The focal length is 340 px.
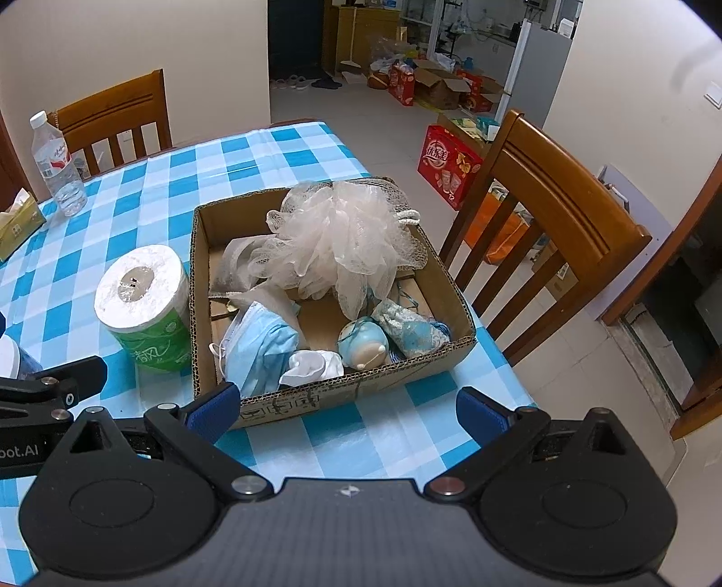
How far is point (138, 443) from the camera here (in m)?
0.07

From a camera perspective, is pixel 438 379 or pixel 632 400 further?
pixel 632 400

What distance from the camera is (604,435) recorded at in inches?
2.70

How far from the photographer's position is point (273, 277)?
31.5 centimetres

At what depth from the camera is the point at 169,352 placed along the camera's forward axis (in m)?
0.30

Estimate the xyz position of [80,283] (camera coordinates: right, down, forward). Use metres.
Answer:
(-0.401, -0.040, 0.378)

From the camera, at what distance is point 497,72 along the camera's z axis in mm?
3207

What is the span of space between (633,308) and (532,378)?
3.084ft

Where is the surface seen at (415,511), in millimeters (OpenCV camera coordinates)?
(11, 35, 50)

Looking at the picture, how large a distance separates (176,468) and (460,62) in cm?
464.7

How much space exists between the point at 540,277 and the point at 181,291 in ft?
2.01

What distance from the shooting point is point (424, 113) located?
8.455 ft

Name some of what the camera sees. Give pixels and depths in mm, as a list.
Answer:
- white sock [312,368]: 254 mm
- small blue doll [363,346]: 300 mm
- pale bath pouf [343,239]: 279 mm
- cardboard box [343,389]: 277 mm
- blue face mask [257,348]: 265 mm

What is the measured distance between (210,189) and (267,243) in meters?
0.29

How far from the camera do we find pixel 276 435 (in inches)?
11.83

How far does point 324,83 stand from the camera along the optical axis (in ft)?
9.39

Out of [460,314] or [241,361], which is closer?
[241,361]

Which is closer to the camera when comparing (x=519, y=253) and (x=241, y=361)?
(x=241, y=361)
